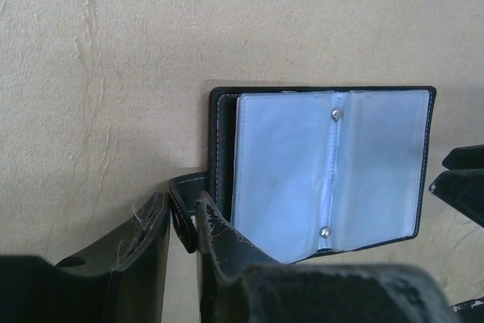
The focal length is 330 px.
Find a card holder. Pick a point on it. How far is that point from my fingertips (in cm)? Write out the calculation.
Where the fingertips would meet: at (182, 199), depth: about 14.8 cm
Card holder: at (322, 182), depth: about 18.1 cm
Forward = object depth - fingertip depth = 18.1 - 14.8 = 3.3 cm
Right of the fingertips: about 7.7 cm
Down from the fingertips: about -0.4 cm
Straight-line distance = sqrt(forward^2 + right^2 + down^2) = sqrt(3.3^2 + 7.7^2 + (-0.4)^2) = 8.4 cm
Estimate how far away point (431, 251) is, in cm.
24.5
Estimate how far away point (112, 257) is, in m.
0.075
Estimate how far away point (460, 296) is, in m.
0.271
